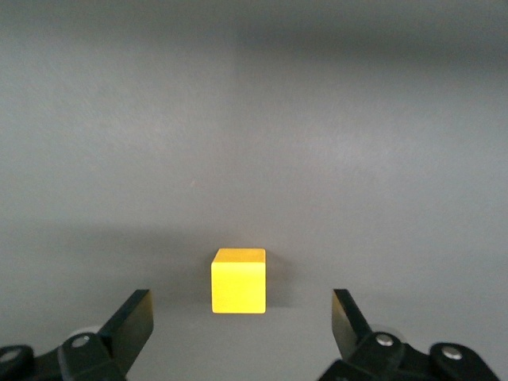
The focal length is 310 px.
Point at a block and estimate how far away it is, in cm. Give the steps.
Location: (237, 281)
Edges: (238, 248), (238, 313)
Size in pixels = 313 - 248 = 65 px
Physical size ≈ 6.5 cm
Depth = focal length * physical size / size in pixels = 310 * 6.5 / 65 = 31.0 cm
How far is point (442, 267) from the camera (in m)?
0.334
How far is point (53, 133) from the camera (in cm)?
32.9
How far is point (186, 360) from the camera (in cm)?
34.4
